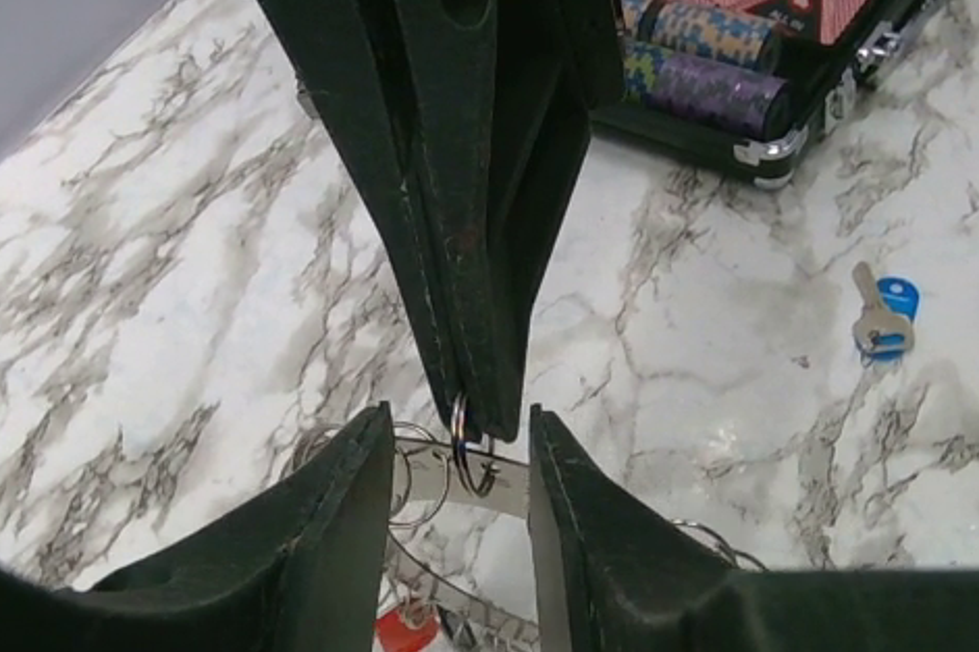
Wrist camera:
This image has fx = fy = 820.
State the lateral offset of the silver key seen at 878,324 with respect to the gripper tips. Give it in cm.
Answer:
18.6 centimetres to the right, roughly.
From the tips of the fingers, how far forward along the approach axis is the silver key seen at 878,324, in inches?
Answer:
6.4 inches ahead.
